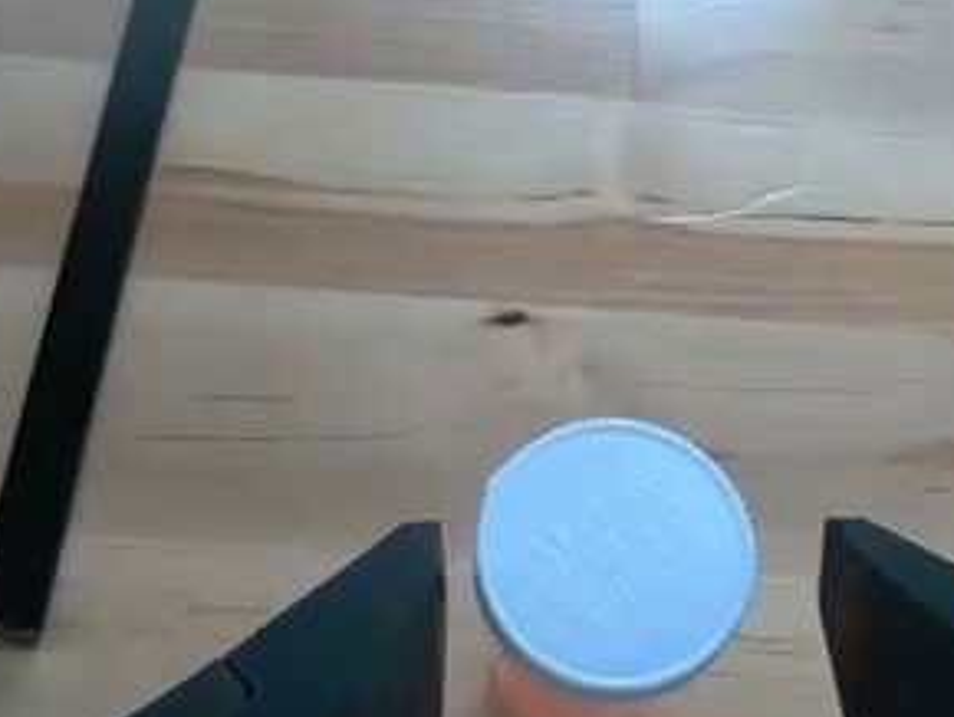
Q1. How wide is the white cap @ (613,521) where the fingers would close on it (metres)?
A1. 0.025 m

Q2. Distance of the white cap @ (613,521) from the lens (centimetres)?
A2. 10.0 cm

